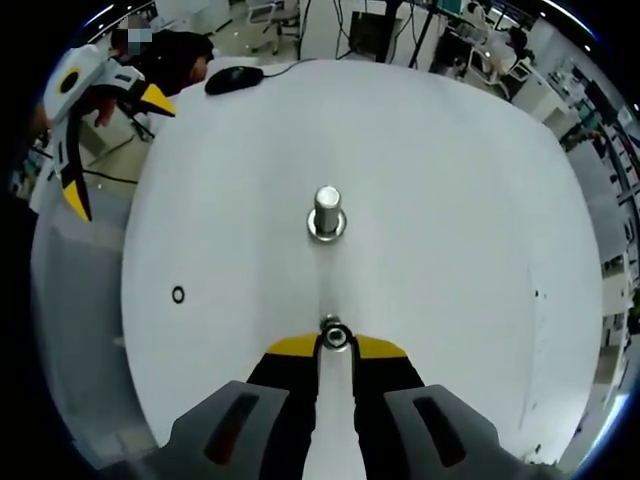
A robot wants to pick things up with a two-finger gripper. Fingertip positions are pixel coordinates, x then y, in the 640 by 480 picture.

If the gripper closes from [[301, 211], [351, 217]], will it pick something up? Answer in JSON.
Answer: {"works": true}

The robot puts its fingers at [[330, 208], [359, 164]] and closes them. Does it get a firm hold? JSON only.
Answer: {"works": false, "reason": "finger_hits_object"}

